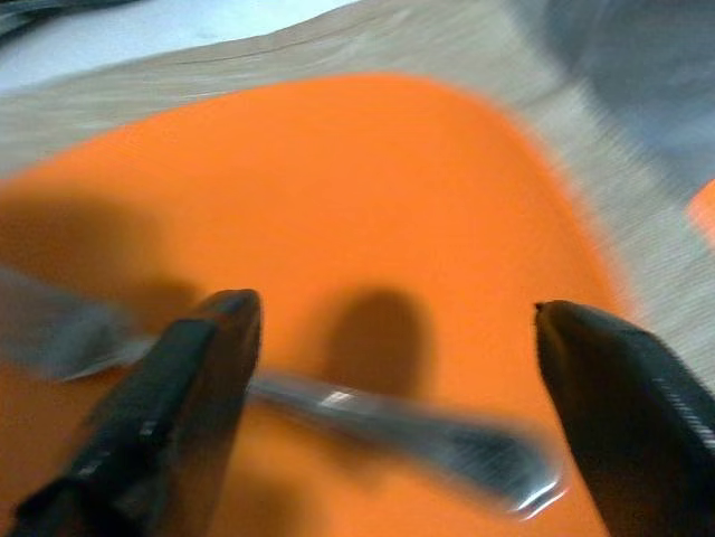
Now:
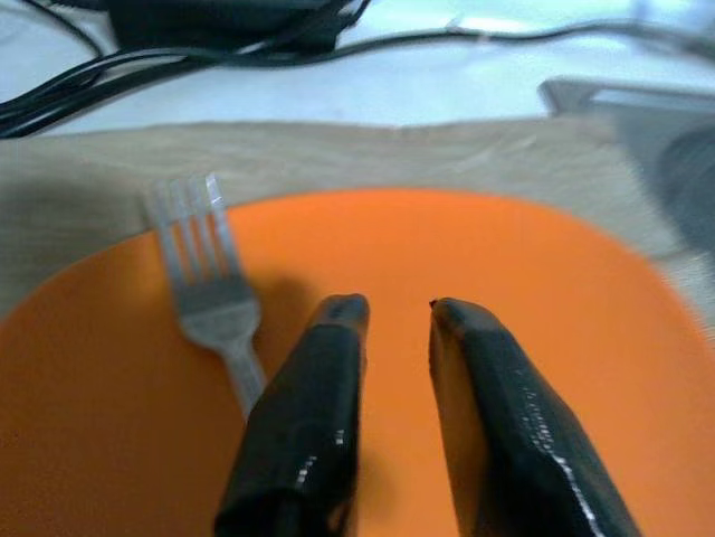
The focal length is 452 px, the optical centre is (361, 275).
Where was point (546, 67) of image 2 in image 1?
out of view
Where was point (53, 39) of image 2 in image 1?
out of view
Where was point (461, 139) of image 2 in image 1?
[335, 29]
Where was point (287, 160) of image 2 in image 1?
[159, 96]
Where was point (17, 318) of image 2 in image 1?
out of view
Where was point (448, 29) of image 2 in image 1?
out of view
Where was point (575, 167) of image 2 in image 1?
[453, 28]
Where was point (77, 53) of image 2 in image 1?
out of view
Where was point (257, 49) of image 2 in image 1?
out of view
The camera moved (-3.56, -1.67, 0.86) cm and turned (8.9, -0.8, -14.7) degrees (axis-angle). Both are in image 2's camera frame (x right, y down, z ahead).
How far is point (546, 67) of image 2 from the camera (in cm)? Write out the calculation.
In image 1: out of view, so can't triangulate
Depth ≈ 30.7 cm
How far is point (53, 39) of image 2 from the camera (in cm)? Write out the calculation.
In image 1: out of view, so can't triangulate
Depth ≈ 24.9 cm
